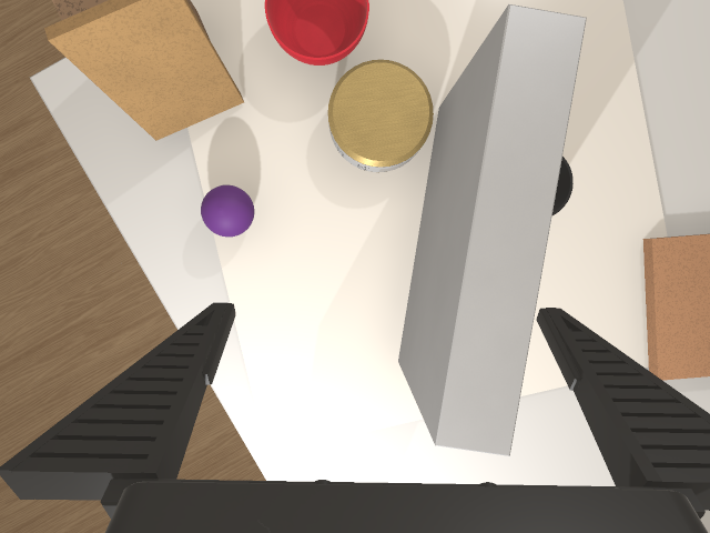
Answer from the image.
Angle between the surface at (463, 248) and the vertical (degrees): 1
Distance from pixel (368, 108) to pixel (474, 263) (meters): 0.18
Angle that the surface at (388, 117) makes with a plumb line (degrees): 90
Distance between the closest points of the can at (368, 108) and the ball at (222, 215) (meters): 0.08
